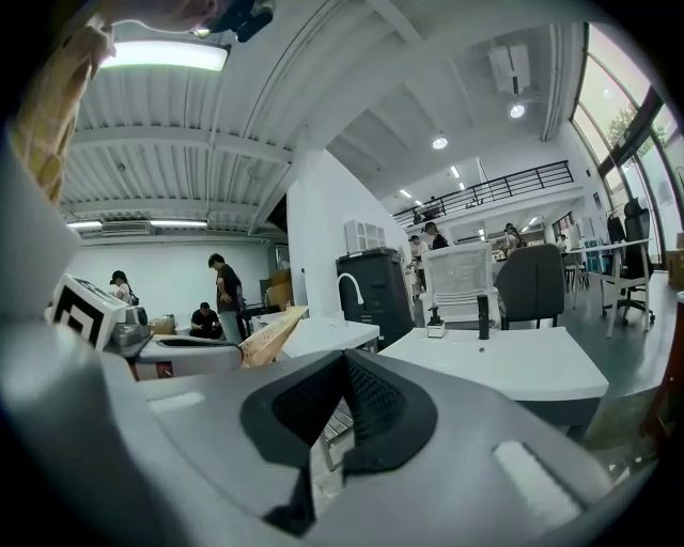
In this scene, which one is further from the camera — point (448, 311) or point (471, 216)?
point (471, 216)

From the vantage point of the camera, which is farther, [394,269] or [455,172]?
[455,172]

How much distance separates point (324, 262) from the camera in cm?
147.9

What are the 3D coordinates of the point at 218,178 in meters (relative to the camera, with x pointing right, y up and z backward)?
(-2.015, 1.484, -2.010)

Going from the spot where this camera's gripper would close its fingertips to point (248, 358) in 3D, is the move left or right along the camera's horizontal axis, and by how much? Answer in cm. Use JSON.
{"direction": "left", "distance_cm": 9.8}

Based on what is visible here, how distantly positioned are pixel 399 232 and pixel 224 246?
15.965 feet

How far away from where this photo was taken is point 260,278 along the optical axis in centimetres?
419.5

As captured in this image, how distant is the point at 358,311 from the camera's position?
1.420 m

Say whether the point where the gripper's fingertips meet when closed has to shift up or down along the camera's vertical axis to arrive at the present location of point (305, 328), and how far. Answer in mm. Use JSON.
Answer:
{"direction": "down", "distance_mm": 354}

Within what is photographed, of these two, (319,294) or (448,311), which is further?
(319,294)

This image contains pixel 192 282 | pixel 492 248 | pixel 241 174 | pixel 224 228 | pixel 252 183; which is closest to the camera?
pixel 492 248

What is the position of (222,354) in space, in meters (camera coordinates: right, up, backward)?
(-0.119, -0.083, -0.127)

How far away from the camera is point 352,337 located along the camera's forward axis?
0.772 meters

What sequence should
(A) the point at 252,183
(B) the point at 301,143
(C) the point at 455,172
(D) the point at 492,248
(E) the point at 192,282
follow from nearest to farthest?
(D) the point at 492,248
(B) the point at 301,143
(A) the point at 252,183
(E) the point at 192,282
(C) the point at 455,172

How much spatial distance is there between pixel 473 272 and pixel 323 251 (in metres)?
1.204

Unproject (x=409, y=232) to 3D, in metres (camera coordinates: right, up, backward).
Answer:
(2.527, 1.447, -5.750)

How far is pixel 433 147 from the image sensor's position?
4.272 meters

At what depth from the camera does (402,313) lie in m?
1.317

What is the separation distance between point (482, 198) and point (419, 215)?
2319 mm

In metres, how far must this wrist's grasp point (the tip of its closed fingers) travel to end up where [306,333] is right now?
0.925

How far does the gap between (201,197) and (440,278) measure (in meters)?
3.909

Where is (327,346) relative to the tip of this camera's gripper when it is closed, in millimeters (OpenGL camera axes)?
(-62, -288, -572)

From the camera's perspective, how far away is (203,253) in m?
3.436

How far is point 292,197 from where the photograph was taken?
90.36 inches

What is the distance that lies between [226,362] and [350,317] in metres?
1.395

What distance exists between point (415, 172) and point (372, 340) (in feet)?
20.570

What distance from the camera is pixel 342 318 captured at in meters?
1.007
